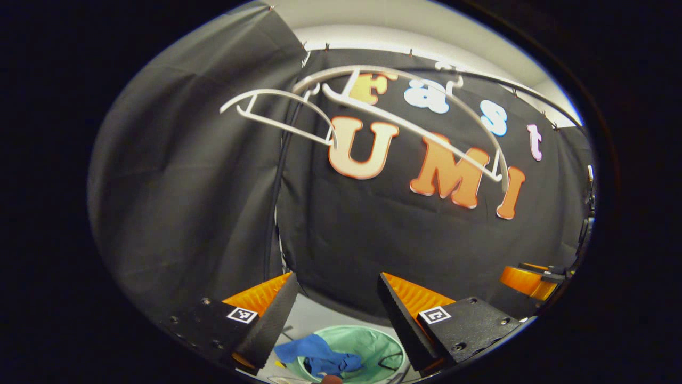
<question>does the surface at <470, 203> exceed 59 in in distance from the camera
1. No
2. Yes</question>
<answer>1.</answer>
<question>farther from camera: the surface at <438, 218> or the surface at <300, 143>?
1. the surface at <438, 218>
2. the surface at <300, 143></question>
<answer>2.</answer>
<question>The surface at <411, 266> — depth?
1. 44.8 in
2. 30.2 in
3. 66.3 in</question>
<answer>2.</answer>
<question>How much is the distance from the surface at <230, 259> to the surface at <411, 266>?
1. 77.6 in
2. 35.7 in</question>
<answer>2.</answer>
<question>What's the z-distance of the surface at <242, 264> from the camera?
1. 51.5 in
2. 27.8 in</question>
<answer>2.</answer>
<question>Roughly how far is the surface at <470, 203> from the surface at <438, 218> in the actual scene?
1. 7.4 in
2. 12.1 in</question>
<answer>1.</answer>
